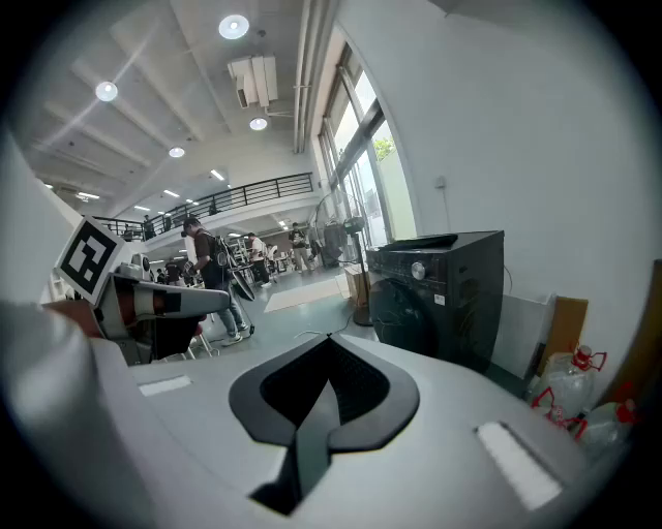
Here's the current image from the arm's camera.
1. Can you tell how far the spot at (x=218, y=211) is from the camera?
around 4.30 metres
2. Where in the image do you see the washing machine, and how far from the camera (in metres)? If something is missing from the image, reply 'NOT_FOUND'.
(x=434, y=300), 0.46 metres
3. Let me know the depth of the spot at (x=383, y=190).
around 2.24 metres
